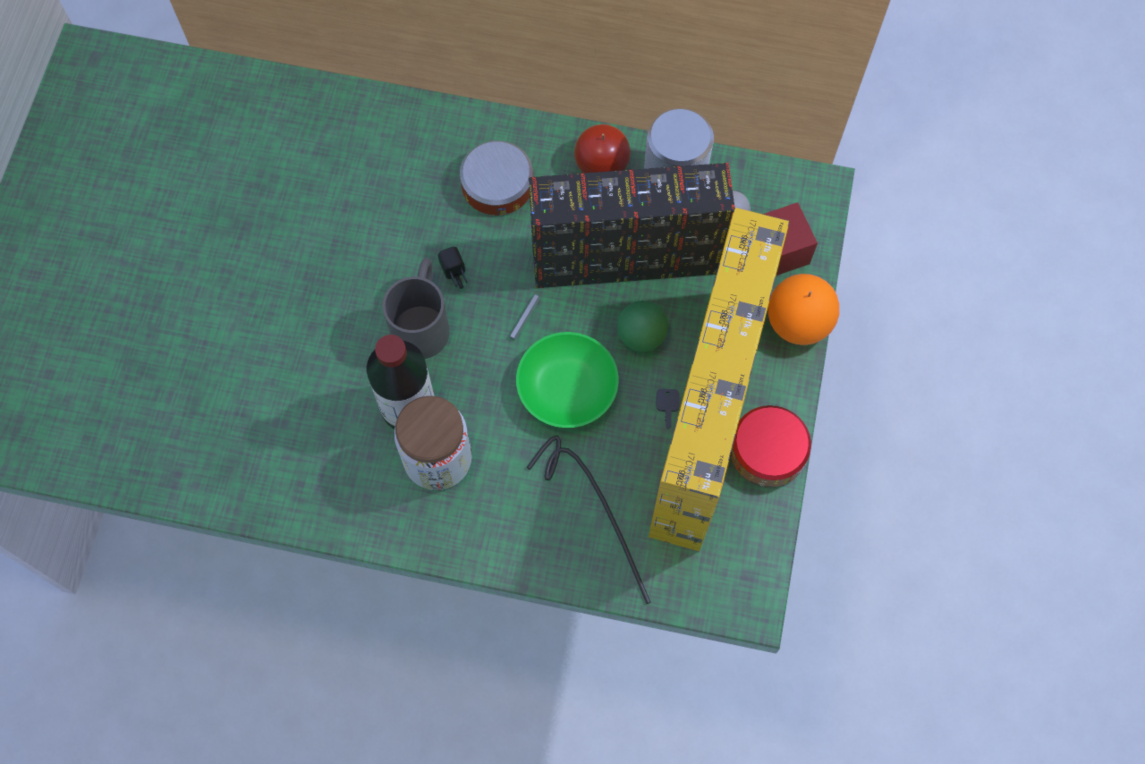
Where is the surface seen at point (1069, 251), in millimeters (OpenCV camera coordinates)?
(829, -217, 2333)

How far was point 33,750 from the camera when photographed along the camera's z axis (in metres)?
2.041

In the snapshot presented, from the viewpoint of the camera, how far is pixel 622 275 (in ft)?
5.232

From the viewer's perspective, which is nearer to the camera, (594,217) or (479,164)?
(594,217)

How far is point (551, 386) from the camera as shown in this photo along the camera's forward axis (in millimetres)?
1561

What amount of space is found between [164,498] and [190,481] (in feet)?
0.109

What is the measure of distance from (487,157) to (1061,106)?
1263mm

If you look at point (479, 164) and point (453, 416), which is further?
point (479, 164)

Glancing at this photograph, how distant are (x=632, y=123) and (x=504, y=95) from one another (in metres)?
0.201

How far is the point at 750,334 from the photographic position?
4.464 feet

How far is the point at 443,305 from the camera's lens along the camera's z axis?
151.4 cm

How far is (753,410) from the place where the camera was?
1.521 m

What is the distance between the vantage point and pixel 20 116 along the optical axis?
1.669 meters

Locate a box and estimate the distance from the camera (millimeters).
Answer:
(630, 224), 1475 millimeters

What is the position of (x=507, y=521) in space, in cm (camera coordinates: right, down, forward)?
(-7.0, 15.0, 151.0)

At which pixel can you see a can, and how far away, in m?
(770, 445), 1.504 m

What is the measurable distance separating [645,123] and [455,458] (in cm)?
85.9

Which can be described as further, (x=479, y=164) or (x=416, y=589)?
(x=416, y=589)

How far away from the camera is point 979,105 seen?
7.980 feet
